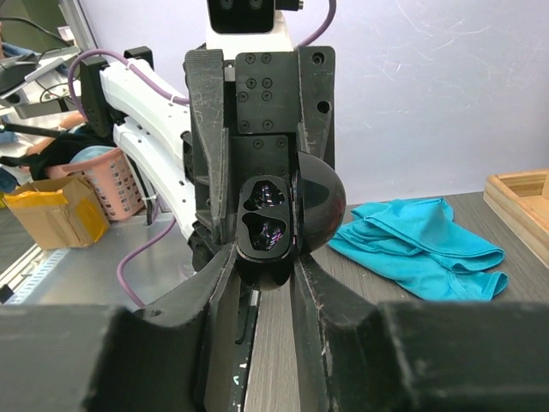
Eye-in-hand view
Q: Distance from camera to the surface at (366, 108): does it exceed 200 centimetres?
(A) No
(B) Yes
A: A
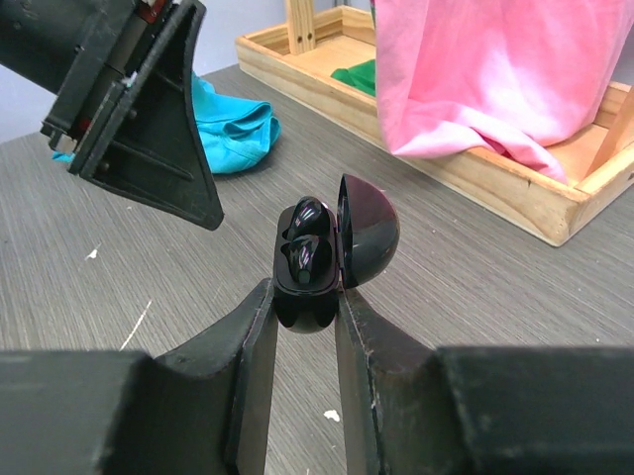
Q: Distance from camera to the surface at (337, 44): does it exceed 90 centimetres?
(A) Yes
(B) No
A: B
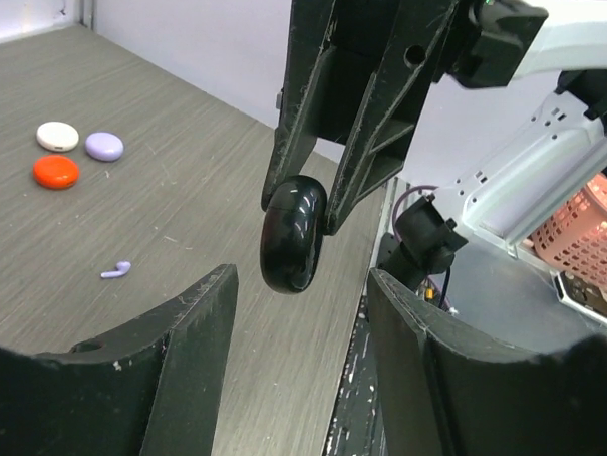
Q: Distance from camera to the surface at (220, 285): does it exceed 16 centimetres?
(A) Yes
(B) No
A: B
